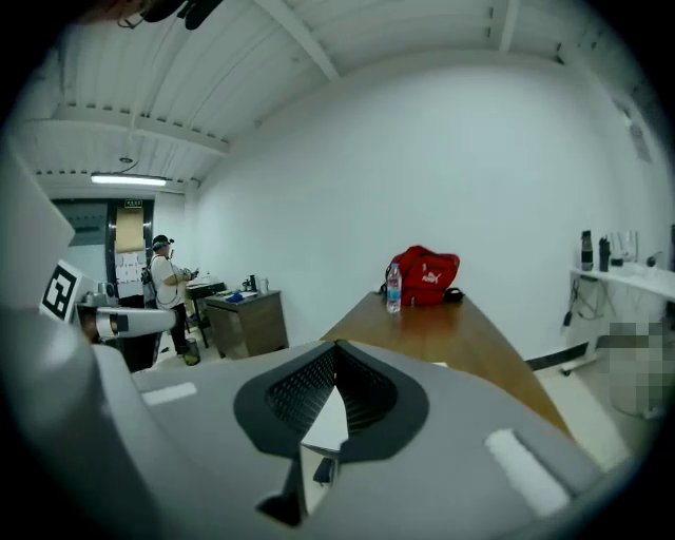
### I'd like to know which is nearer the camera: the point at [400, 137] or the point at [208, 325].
point at [400, 137]

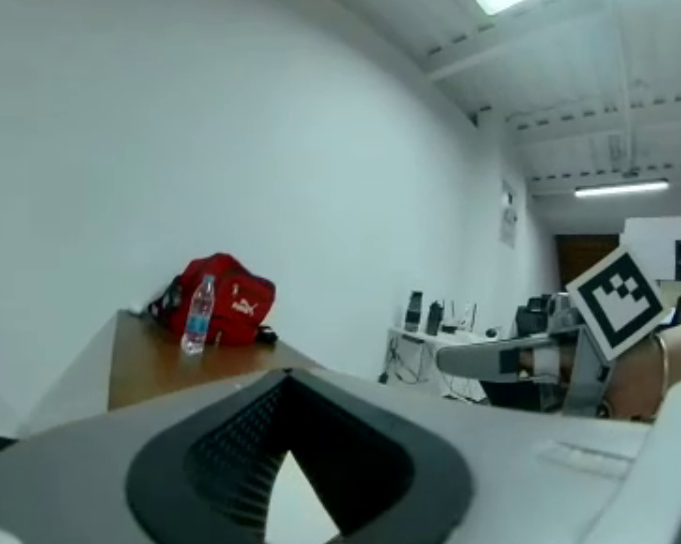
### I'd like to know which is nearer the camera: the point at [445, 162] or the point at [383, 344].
point at [383, 344]

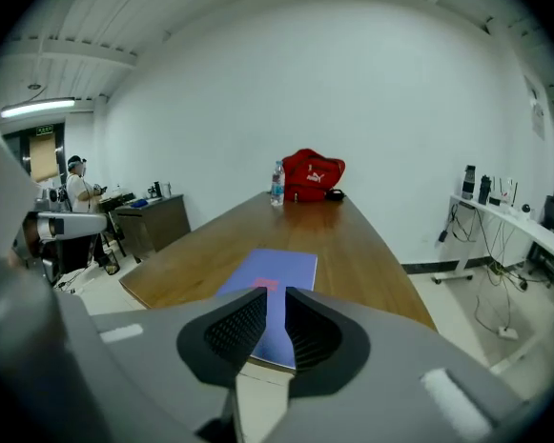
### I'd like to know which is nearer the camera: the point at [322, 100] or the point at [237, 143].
point at [322, 100]

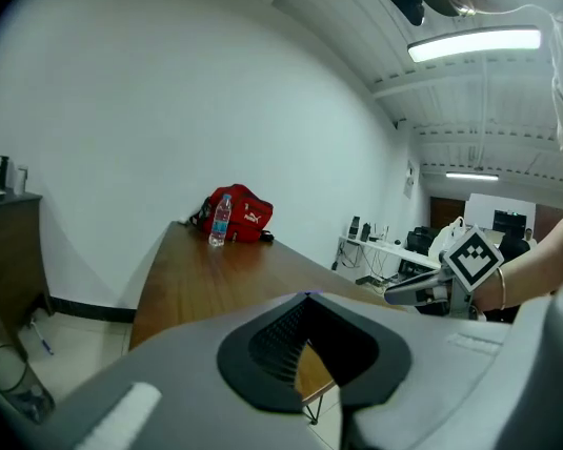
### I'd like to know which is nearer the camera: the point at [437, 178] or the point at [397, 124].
point at [397, 124]

